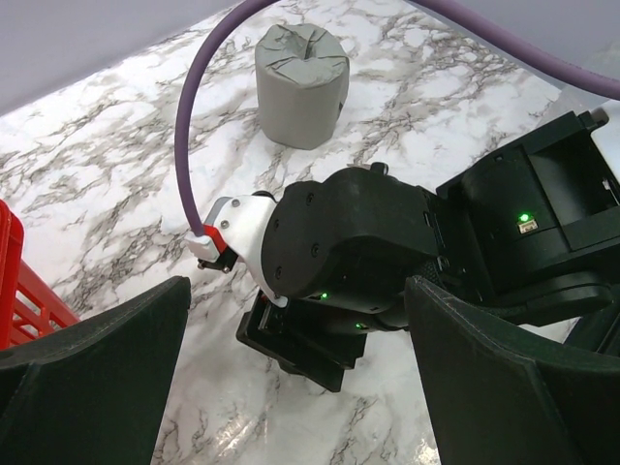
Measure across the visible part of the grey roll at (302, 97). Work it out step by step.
Real size ≈ 14.5 cm
Edge pixels: (300, 25), (305, 148)
Apparent size = √((305 - 300)² + (148 - 25)²) = 123 px
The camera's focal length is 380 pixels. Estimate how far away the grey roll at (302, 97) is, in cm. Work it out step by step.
Distance from the camera = focal length × real size / apparent size = 380 × 14.5 / 123 = 44.8 cm
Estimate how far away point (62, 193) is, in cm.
46.2
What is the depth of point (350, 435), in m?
0.35
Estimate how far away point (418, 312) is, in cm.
13.3
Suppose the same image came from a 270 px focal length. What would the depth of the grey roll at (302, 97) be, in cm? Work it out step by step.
Distance from the camera = focal length × real size / apparent size = 270 × 14.5 / 123 = 31.8 cm
